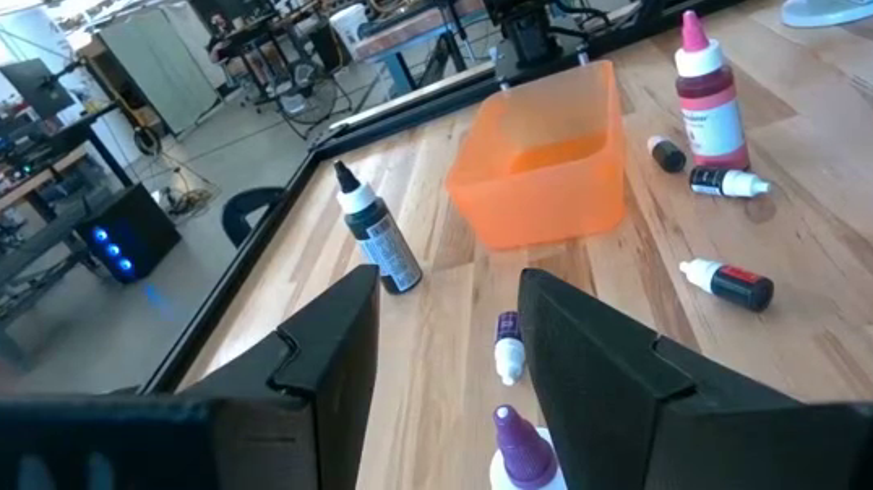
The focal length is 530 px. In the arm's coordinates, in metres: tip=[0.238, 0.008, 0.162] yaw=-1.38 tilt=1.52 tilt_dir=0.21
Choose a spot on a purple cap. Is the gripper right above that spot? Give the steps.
Purple cap: pixel (531, 464)
Where the gripper would land: below the picture
Gap right in the picture ~ -0.005 m
Gap up in the picture ~ 0.010 m
Picture right, in the arm's axes = (cos(yaw), sin(yaw)) = (cos(-1.38), sin(-1.38)) = (0.190, -0.982)
Picture up, in the arm's axes = (-sin(yaw), cos(yaw)) = (0.982, 0.190)
Move = gap right * picture right + gap up * picture up = -0.005 * (0.190, -0.982) + 0.010 * (0.982, 0.190) = (0.009, 0.007) m
Goal = tip + move = (0.238, 0.008) + (0.009, 0.007) = (0.247, 0.015) m
Length of the move = sqrt(0.009**2 + 0.007**2) = 0.011 m
Lined up (within 0.02 m)? 0.011 < 0.02, so yes
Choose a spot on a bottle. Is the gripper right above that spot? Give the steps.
Bottle: pixel (369, 219)
Where the gripper would land: below the picture
Gap right in the picture ~ -0.085 m
Gap up in the picture ~ 0.276 m
Picture right, in the arm's axes = (cos(yaw), sin(yaw)) = (cos(-1.38), sin(-1.38)) = (0.190, -0.982)
Picture up, in the arm's axes = (-sin(yaw), cos(yaw)) = (0.982, 0.190)
Move = gap right * picture right + gap up * picture up = -0.085 * (0.190, -0.982) + 0.276 * (0.982, 0.190) = (0.255, 0.136) m
Goal = tip + move = (0.238, 0.008) + (0.255, 0.136) = (0.493, 0.144) m
Length of the move = sqrt(0.255**2 + 0.136**2) = 0.289 m
Lined up (within 0.02 m)? 0.289 >= 0.02, so no
